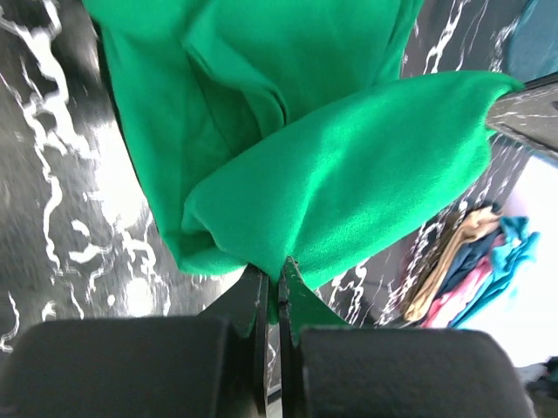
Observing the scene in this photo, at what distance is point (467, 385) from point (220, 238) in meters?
0.12

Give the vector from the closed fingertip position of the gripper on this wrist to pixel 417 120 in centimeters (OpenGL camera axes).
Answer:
(7.6, 6.9, -3.3)

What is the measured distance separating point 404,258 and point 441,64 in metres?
0.28

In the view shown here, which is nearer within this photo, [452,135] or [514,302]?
[452,135]

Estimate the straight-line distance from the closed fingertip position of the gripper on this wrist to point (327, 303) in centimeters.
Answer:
31.9

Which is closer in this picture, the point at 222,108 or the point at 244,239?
the point at 244,239

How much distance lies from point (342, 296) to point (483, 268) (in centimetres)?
26.5

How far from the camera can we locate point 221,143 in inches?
9.07

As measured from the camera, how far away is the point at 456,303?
58.9 cm

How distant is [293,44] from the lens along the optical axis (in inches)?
8.93

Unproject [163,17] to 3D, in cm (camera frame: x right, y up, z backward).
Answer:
(-6.1, 10.2, -17.6)

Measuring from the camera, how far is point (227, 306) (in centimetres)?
8.6

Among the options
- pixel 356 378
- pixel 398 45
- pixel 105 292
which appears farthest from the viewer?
pixel 398 45

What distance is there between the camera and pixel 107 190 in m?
0.21

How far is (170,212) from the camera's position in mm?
218

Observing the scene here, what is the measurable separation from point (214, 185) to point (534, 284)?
78.9 centimetres

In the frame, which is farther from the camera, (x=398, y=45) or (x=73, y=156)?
(x=398, y=45)

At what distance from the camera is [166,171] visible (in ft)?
0.70

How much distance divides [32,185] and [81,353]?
19.2 cm

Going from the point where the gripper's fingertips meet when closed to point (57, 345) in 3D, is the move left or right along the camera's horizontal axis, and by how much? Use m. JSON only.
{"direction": "left", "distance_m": 0.019}

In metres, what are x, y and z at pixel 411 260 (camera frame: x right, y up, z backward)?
(0.205, -0.076, -0.532)

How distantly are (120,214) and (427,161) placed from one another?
0.615 ft

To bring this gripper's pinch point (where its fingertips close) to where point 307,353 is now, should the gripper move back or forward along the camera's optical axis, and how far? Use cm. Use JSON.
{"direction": "back", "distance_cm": 11.6}

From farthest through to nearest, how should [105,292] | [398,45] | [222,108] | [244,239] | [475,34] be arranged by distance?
[475,34], [398,45], [105,292], [222,108], [244,239]

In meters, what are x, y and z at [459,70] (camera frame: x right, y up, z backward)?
(0.187, 0.149, -0.351)

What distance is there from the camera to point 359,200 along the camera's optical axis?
16.3 centimetres

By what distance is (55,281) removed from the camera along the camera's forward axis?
8.58 inches
